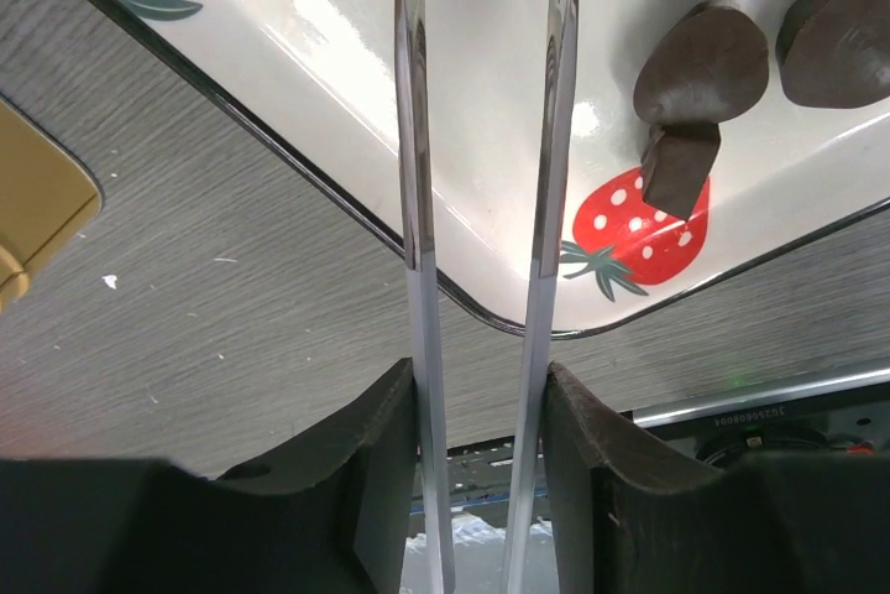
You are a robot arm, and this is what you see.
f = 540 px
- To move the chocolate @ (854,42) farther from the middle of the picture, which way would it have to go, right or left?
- Right.
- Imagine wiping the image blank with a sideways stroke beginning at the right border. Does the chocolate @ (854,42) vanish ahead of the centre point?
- Yes.
